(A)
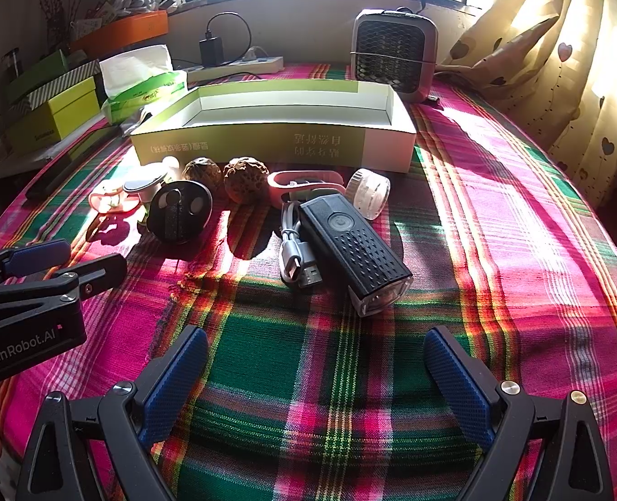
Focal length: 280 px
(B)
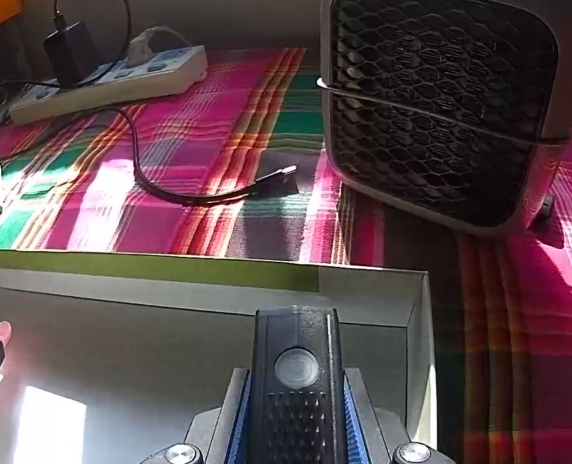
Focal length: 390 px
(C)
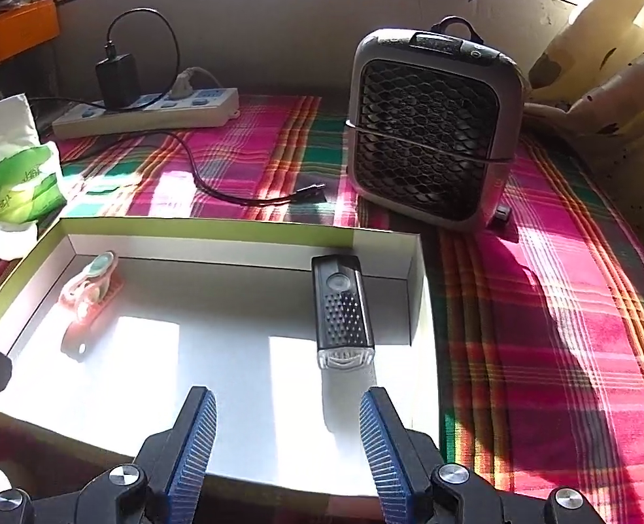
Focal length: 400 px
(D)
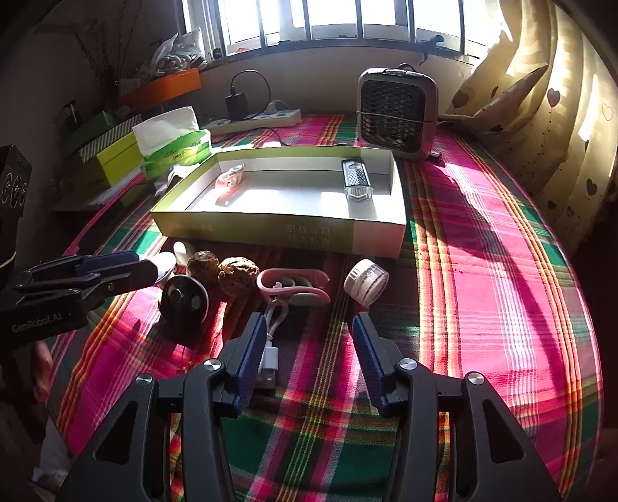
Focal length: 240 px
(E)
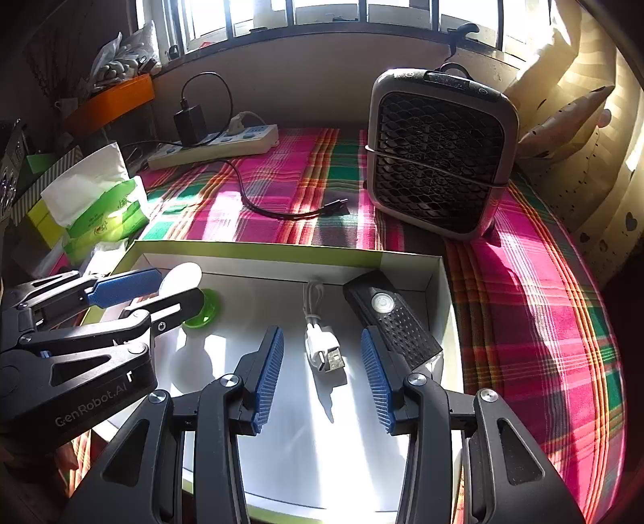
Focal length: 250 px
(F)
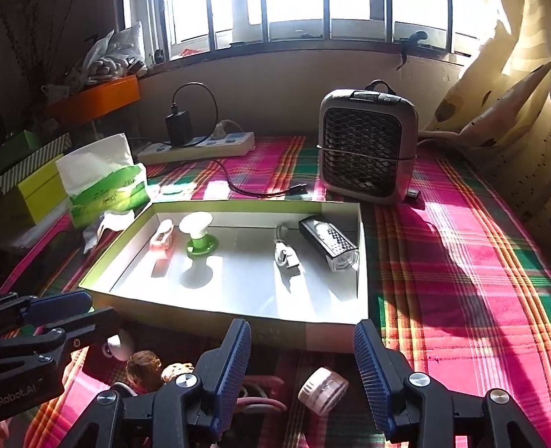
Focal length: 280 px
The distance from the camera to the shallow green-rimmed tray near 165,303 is 7.0 inches.
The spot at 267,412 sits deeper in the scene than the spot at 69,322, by 1.1 inches.
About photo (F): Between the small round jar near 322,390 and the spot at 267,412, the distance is 1.7 inches.
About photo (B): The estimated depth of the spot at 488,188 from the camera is 5.9 inches.
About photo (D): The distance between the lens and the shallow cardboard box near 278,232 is 7.4 inches.
